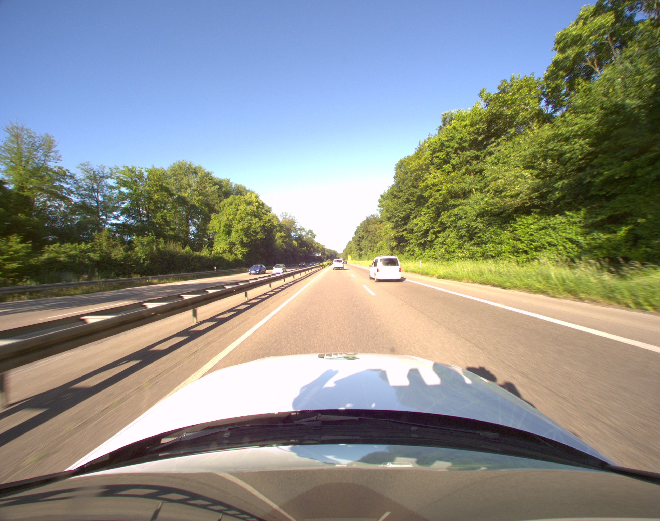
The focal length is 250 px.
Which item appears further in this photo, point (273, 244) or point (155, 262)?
point (273, 244)

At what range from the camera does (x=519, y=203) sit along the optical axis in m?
14.9

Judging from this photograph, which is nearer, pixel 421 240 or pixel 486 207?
pixel 486 207

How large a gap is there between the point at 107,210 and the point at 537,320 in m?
56.5

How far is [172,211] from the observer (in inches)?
2251

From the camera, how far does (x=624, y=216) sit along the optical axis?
10.3 meters

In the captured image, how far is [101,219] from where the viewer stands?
40.9m

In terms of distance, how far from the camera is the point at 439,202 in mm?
25357

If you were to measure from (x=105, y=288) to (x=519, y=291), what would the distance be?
85.2 feet

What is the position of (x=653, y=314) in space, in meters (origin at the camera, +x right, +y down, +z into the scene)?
(8.32, 1.42, 6.44)

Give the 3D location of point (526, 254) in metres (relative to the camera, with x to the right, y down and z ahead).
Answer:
(11.32, -0.27, 14.59)

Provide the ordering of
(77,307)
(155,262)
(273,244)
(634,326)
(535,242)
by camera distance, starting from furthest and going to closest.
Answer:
(273,244) → (155,262) → (535,242) → (77,307) → (634,326)

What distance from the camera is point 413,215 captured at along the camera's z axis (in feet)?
111

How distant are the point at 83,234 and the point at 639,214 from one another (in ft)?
165

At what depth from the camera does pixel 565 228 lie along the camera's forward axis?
39.8 feet

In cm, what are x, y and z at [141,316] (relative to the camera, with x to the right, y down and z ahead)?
(-371, 109, 475)

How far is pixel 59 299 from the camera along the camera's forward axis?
13.9 meters

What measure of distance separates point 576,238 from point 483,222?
25.9 feet

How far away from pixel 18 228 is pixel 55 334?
122 feet

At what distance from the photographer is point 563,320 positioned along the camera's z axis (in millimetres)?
6015

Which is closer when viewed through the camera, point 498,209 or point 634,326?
point 634,326

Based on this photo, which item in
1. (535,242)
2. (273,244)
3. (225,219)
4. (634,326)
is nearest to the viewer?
(634,326)

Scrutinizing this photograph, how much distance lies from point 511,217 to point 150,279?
2874 centimetres
